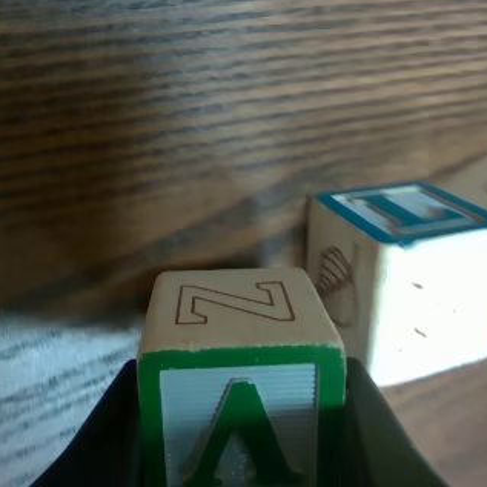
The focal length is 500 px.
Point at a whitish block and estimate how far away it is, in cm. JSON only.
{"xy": [409, 286], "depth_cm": 9.1}
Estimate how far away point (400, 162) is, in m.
0.117
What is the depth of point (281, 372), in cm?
7.3
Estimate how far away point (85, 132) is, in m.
0.092
